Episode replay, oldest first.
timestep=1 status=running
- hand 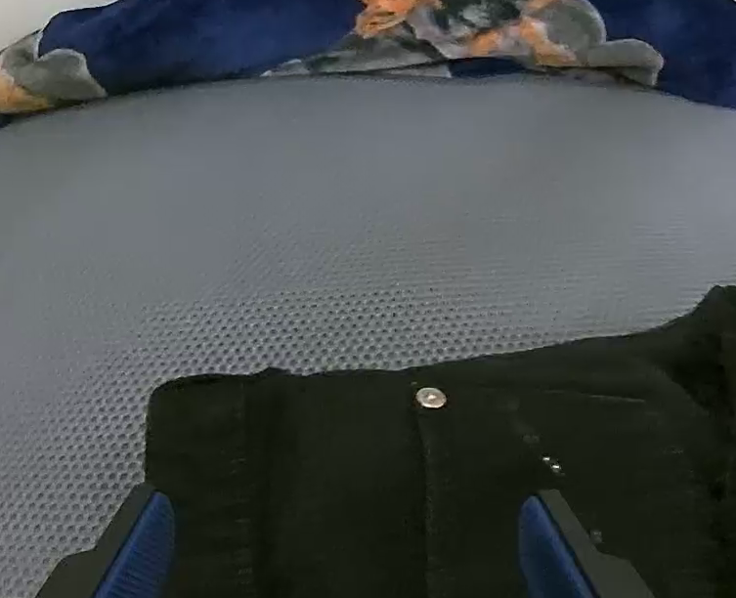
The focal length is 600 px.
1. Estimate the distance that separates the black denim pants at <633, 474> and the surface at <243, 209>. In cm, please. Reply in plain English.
I get 28.0 cm.
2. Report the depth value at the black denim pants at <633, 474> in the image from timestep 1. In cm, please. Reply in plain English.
20.3 cm.
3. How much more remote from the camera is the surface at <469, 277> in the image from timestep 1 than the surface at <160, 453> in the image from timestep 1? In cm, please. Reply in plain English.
Approximately 13.6 cm.
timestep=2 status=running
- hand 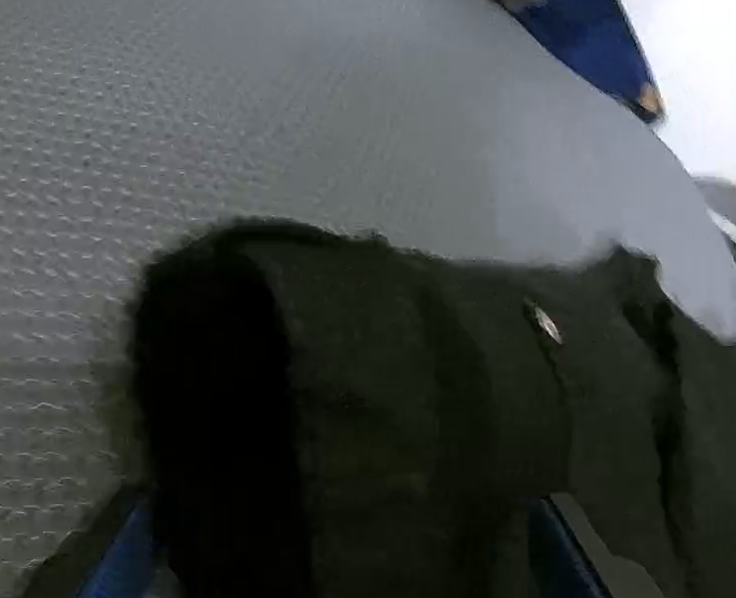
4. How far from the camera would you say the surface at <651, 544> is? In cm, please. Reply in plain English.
20.4 cm from the camera.
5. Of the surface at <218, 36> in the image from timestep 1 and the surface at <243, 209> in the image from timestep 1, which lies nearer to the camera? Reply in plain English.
The surface at <243, 209> in the image from timestep 1 is closer.
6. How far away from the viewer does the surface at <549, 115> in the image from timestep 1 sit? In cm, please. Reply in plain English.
It's roughly 46.0 cm from the lens.
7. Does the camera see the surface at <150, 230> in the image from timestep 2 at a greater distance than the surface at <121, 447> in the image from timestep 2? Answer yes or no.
Yes.
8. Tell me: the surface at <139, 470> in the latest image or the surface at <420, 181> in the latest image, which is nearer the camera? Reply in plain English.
The nearer one is the surface at <139, 470> in the latest image.
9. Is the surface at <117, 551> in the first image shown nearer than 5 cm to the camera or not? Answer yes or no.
No.
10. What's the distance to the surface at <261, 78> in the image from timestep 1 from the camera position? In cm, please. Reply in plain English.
It's roughly 51.3 cm from the lens.
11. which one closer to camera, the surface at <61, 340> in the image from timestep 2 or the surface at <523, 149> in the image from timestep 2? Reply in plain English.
The surface at <61, 340> in the image from timestep 2.
